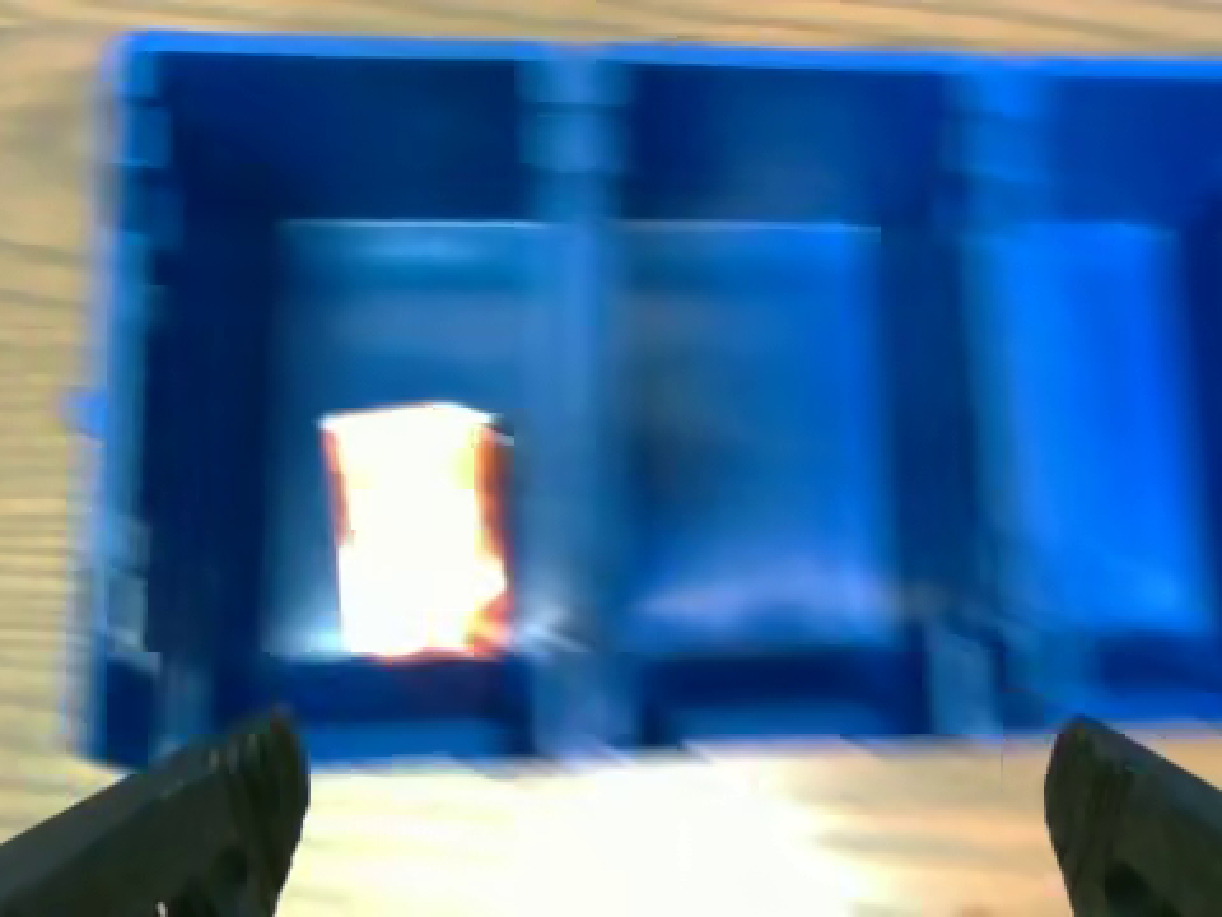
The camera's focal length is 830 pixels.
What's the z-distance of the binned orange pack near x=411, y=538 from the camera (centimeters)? About 21.3 cm.
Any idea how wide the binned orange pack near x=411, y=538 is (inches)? About 1.7 in.
